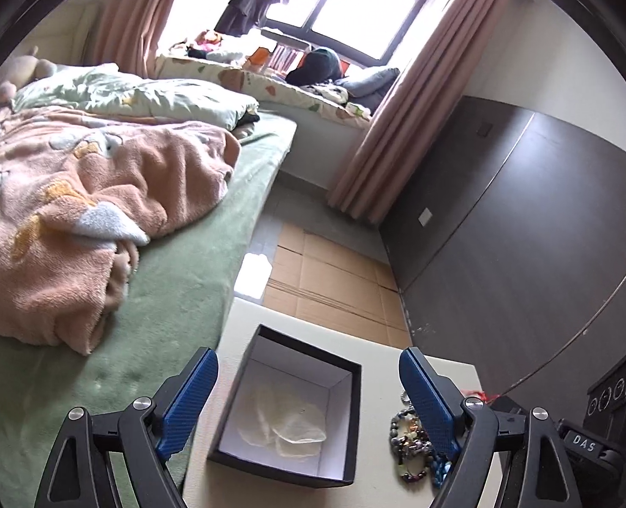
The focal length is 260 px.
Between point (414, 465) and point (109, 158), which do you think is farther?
point (109, 158)

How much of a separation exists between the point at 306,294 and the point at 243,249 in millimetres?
666

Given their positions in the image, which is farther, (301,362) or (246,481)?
(301,362)

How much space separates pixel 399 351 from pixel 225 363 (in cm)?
24.8

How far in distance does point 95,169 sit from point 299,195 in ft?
4.998

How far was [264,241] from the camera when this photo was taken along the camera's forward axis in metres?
1.188

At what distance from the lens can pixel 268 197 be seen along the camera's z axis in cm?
152.4

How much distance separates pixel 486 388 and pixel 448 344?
0.881ft

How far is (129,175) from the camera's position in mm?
275

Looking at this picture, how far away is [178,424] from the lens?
64 millimetres

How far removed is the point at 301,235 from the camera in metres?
1.352

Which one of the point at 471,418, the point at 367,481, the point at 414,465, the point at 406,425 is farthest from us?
the point at 406,425

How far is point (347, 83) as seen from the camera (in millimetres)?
1583

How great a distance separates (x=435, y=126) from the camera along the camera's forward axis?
1.331 metres

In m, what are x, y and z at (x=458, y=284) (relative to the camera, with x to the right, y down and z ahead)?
(0.604, 0.115, 0.952)

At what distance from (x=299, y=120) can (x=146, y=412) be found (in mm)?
1683

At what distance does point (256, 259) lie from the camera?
3.490 feet

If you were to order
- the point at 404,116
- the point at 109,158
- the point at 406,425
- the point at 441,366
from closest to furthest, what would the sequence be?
the point at 406,425 < the point at 109,158 < the point at 441,366 < the point at 404,116

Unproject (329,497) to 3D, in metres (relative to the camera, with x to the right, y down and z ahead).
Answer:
(0.017, 0.218, 0.157)

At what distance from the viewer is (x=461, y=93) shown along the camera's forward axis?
122.2cm

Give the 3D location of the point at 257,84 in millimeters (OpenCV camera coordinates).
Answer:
(-333, -1063, 1339)

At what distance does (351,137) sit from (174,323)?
62.83 inches

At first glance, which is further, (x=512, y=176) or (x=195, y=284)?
(x=512, y=176)
